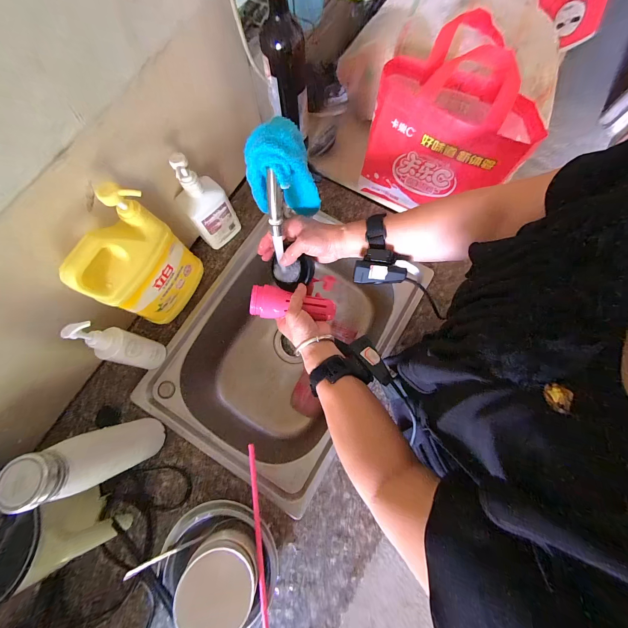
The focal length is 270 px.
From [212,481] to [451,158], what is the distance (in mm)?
669

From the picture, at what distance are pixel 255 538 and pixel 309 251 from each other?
437mm

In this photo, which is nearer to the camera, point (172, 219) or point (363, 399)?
point (363, 399)

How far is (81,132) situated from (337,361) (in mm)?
411

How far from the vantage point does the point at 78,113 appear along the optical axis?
31.0 centimetres

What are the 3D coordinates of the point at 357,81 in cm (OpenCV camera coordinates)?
(8.8, -46.9, 55.3)

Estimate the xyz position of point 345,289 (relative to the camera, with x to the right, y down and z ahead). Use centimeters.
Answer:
(8.6, -6.5, 73.8)

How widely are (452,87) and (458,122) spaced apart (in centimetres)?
11.0

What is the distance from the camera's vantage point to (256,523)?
418 millimetres

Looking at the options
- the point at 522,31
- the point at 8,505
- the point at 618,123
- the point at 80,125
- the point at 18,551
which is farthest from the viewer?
the point at 618,123

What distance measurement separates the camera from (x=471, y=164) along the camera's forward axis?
1.390 feet

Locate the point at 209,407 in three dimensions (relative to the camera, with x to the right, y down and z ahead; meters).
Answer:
(-0.246, 0.222, 0.649)

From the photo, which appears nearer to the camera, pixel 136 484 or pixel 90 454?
pixel 90 454

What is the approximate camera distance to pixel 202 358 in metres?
0.690

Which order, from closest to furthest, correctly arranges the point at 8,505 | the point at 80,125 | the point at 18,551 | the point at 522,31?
the point at 8,505 < the point at 80,125 < the point at 18,551 < the point at 522,31

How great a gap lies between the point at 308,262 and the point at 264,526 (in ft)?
1.397

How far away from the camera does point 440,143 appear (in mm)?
418

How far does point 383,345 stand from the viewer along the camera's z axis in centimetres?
53.1

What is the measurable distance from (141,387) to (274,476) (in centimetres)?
29.1

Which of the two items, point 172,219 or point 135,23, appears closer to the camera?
point 135,23

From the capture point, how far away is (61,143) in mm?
312

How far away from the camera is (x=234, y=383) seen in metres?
0.692

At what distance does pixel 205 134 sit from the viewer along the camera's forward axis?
48.8cm
